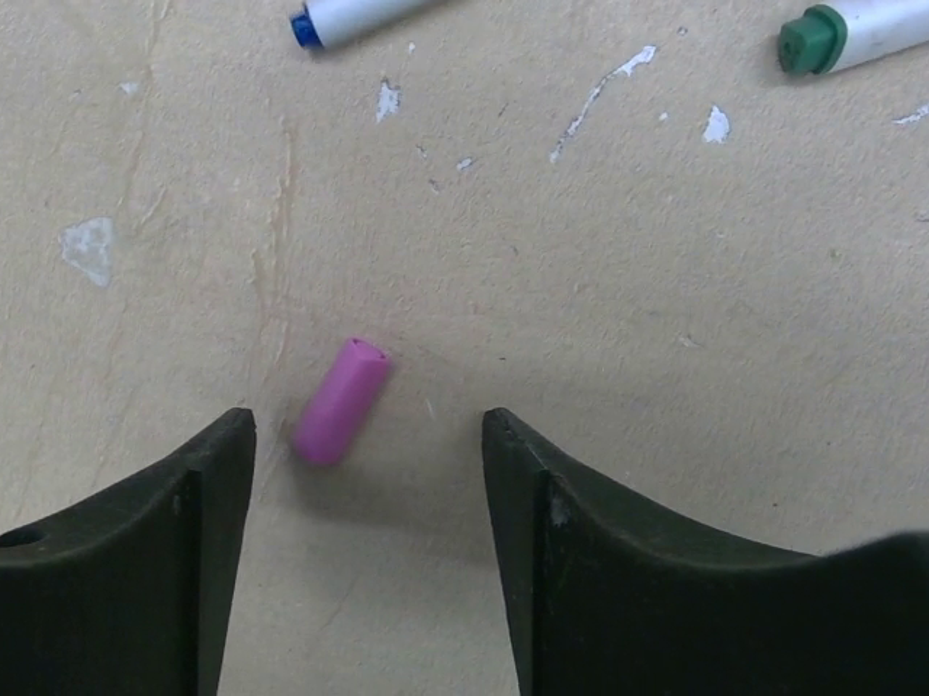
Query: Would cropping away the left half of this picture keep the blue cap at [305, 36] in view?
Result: No
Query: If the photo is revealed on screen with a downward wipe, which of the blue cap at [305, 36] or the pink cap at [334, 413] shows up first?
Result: The blue cap
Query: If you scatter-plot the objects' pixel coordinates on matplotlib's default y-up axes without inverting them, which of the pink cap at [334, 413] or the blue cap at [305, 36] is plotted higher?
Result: The pink cap
